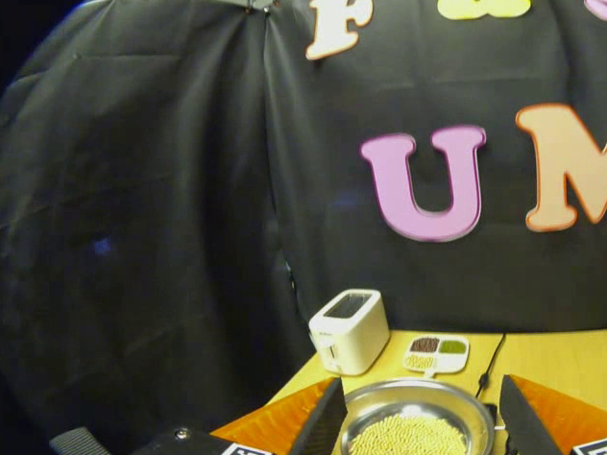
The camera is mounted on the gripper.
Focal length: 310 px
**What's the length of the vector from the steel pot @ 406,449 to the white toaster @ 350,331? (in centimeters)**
about 30.8 centimeters

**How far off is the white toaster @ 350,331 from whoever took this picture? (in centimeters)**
about 60.8 centimeters

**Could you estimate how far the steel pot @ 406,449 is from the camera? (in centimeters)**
about 33.2 centimeters

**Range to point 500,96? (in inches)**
about 19.0 inches

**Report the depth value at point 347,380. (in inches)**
about 24.6 inches

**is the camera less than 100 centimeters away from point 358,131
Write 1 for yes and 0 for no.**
1

